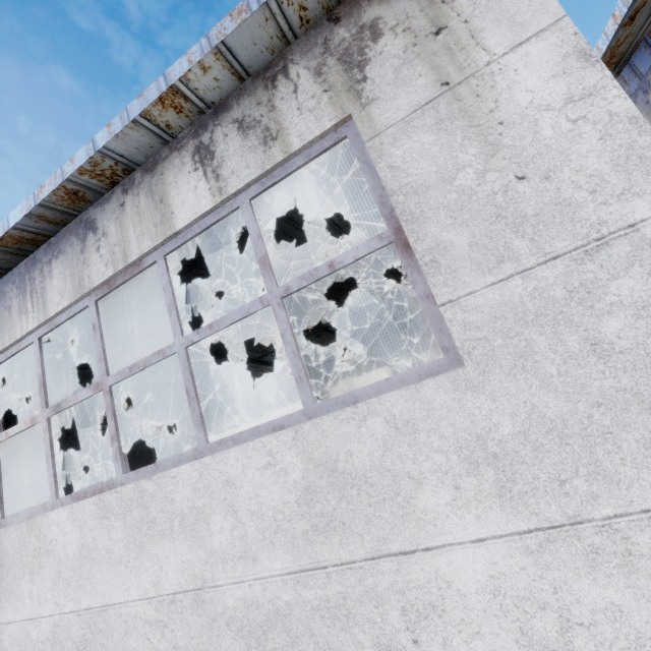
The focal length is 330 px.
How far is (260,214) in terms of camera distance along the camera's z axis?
17.2ft

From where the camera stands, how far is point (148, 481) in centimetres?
296

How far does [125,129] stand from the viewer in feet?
10.0

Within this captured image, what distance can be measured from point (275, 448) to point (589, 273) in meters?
2.34

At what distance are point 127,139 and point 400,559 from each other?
4205 mm

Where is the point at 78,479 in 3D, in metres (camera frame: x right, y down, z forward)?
(-9.67, 6.04, 12.76)

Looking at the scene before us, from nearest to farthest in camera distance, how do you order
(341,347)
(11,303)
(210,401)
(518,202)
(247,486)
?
(518,202), (247,486), (11,303), (341,347), (210,401)

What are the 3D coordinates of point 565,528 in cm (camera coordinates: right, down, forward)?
(129, 109, 175)

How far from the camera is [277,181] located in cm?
285

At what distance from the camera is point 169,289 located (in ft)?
10.5

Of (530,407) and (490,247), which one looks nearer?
(530,407)

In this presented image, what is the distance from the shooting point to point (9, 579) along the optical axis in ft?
11.8

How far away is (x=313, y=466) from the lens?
2354 mm

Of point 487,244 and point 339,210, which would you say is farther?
point 339,210

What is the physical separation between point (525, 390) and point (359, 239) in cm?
634

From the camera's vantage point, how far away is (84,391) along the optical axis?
3.54m

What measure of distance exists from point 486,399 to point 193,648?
2989 millimetres

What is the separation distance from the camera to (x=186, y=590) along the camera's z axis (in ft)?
8.75

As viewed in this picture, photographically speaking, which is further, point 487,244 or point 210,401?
point 210,401

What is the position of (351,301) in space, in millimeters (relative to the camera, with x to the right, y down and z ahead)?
(1033, -952, 12961)

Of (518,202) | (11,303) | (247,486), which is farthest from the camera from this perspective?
(11,303)

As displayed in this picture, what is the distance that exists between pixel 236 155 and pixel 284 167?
516mm

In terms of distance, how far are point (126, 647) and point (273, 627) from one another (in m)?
1.59
